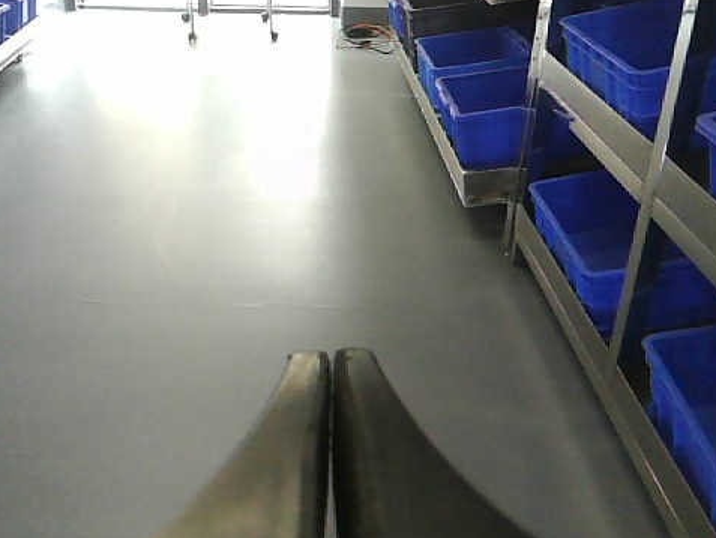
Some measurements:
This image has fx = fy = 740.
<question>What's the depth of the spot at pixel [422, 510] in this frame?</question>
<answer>Roughly 0.07 m</answer>
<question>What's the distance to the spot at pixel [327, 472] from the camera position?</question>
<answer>Roughly 0.10 m</answer>
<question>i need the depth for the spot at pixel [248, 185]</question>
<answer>Roughly 2.45 m</answer>
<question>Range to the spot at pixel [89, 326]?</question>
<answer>Roughly 1.74 m</answer>
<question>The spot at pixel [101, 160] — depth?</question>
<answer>Roughly 2.62 m</answer>
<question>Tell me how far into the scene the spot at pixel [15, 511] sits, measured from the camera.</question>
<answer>Roughly 1.27 m</answer>
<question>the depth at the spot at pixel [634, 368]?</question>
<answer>Roughly 1.36 m</answer>
